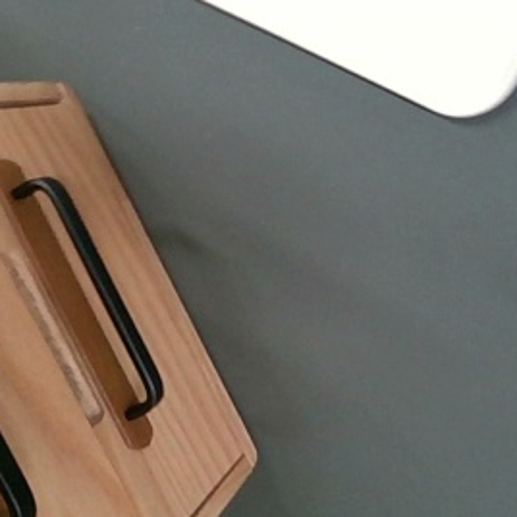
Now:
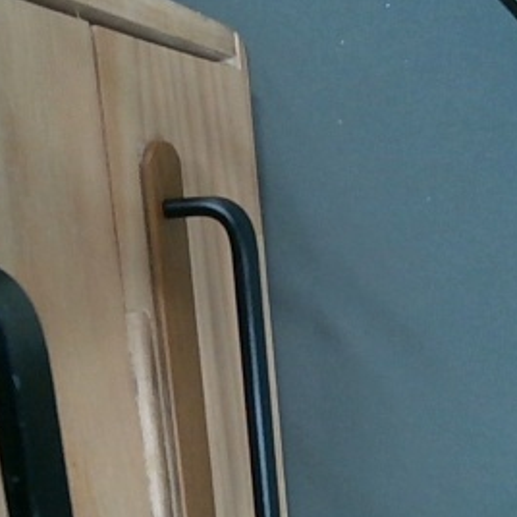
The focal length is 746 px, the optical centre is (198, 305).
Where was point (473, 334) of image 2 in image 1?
[270, 207]
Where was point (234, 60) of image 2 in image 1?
[64, 99]
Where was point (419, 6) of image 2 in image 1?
[152, 21]
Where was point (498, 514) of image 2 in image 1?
[339, 319]
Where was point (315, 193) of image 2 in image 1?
[146, 159]
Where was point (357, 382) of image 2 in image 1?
[221, 269]
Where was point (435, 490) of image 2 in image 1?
[296, 321]
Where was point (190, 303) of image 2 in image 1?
[55, 244]
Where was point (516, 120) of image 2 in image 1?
[233, 64]
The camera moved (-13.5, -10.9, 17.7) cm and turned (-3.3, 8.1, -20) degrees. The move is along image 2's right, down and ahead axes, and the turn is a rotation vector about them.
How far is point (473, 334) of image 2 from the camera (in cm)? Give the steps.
In image 1: (270, 207)
Lens distortion: small
Corrected for the turn = (270, 207) rotated by (3.3, -8.1, 20) degrees = (203, 177)
Disparity in x = 203 − 473 = -270 px
Pixels from centre = 203 − 198 = 5 px
Depth = (focal length × move right − pixels from centre × move ahead) ÷ disparity = (746 × (-13.5) − 5 × 17.7) ÷ (-270) = (-10071 − 88.5) ÷ (-270) = -10159.5 ÷ (-270) = 37.6 cm
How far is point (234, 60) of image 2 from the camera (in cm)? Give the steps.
In image 1: (64, 99)
Lens distortion: small
Corrected for the turn = (64, 99) rotated by (3.3, -8.1, 20) degrees = (42, -8)
Disparity in x = 42 − 234 = -192 px
Pixels from centre = 42 − 198 = -156 px
Depth = (focal length × move right − pixels from centre × move ahead) ÷ disparity = (746 × (-13.5) − (-156) × 17.7) ÷ (-192) = (-10071 − (-2761.2)) ÷ (-192) = -7309.8 ÷ (-192) = 38.1 cm
